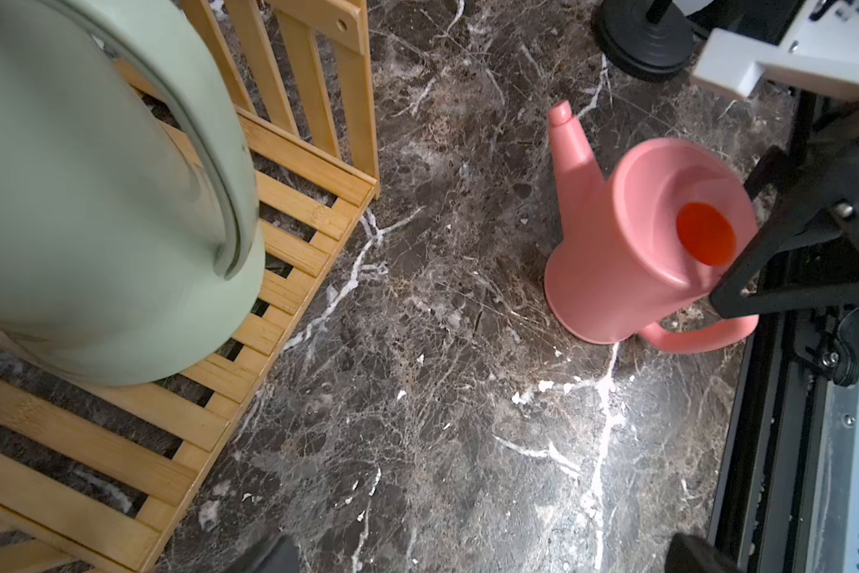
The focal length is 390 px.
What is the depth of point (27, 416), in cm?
22.6
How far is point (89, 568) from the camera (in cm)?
22.8
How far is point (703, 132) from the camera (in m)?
0.416
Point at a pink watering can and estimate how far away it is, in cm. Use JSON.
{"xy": [624, 238], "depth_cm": 21.8}
